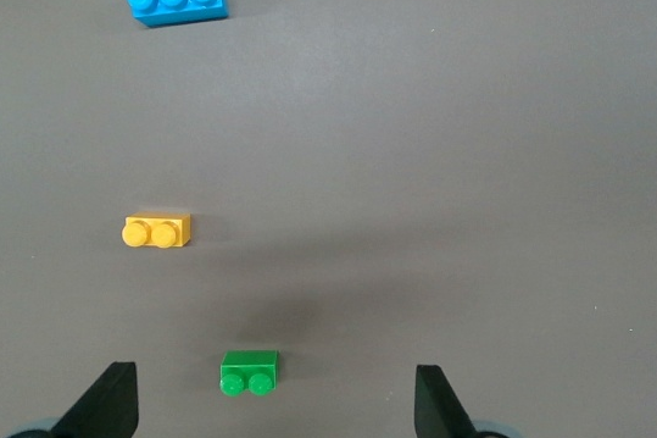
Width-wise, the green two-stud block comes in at 64 mm.
